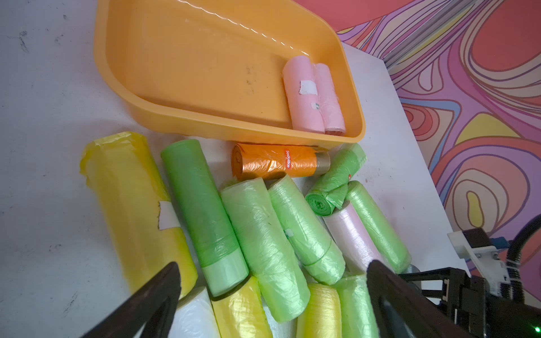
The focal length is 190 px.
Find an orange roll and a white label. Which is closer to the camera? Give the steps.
Orange roll: at (263, 161), depth ≈ 23.5 cm
White label: at (168, 220), depth ≈ 16.5 cm
Compare the depths: 16.5 < 23.5
Closer to the camera: white label
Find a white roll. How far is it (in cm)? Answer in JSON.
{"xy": [194, 320], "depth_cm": 15.6}
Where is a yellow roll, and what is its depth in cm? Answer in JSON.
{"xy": [119, 168], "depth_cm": 15.6}
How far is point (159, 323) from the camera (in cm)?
8.2
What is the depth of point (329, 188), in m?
0.276
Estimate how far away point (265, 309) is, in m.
0.222
